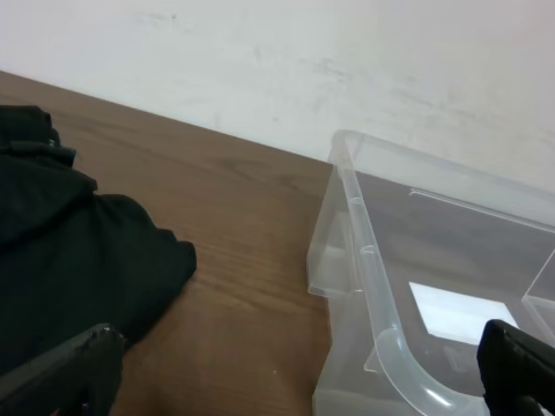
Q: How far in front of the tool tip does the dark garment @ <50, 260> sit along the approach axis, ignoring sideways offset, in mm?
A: Approximately 132 mm.
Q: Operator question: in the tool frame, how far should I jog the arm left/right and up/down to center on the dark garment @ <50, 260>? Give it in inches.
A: Move 6.2 in to the left and 2.5 in down.
